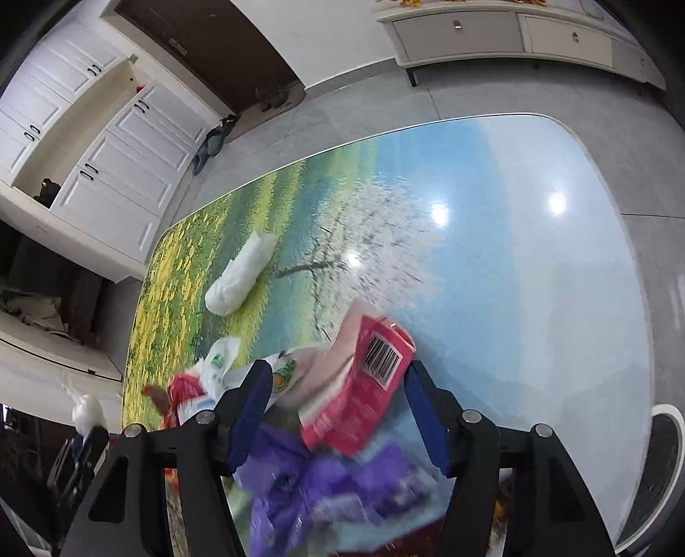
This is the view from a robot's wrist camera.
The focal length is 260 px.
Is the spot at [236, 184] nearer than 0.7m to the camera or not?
No.
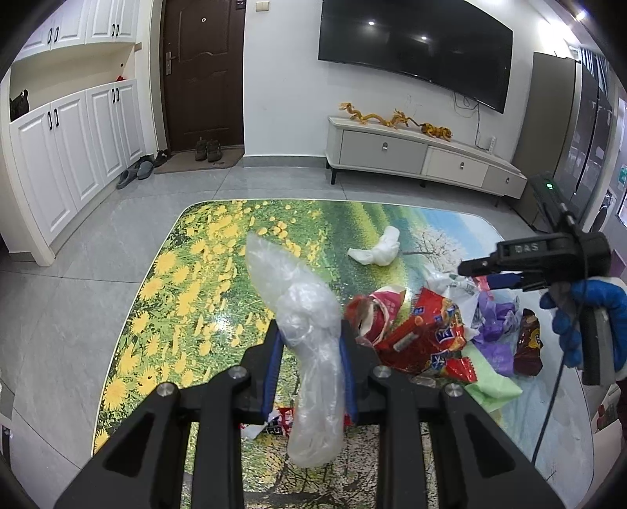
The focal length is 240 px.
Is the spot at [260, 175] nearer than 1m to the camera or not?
No.
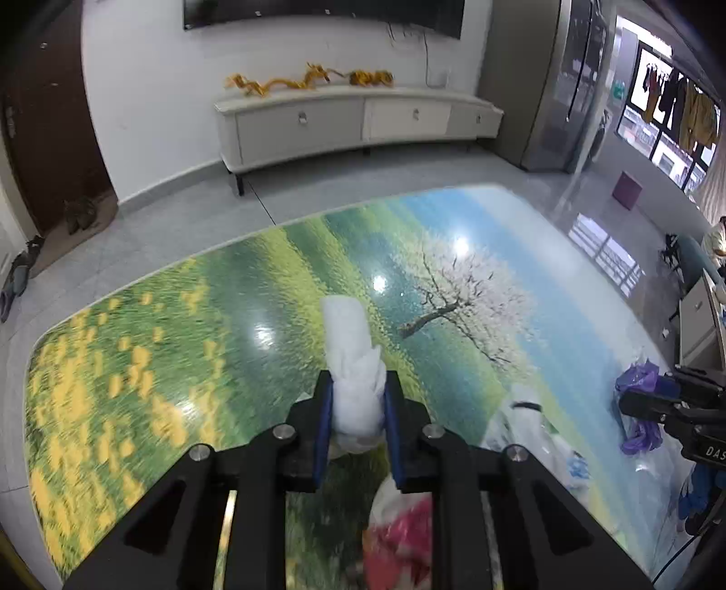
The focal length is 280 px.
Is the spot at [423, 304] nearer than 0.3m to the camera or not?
Yes.
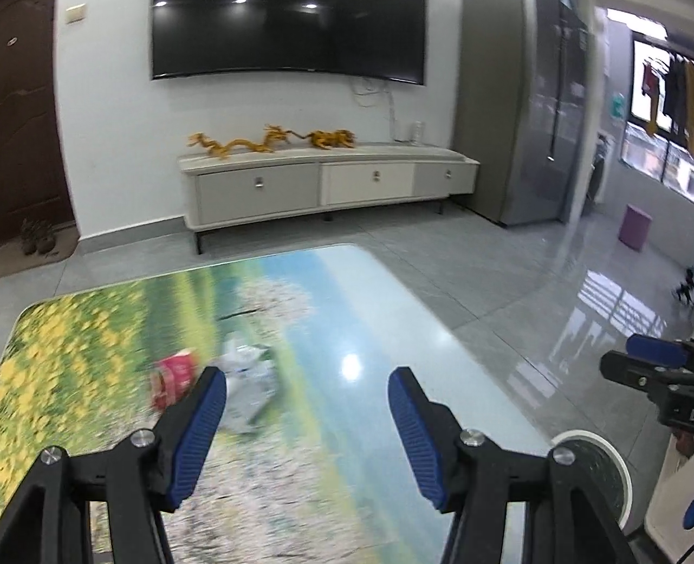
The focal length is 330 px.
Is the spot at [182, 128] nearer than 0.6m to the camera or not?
No.
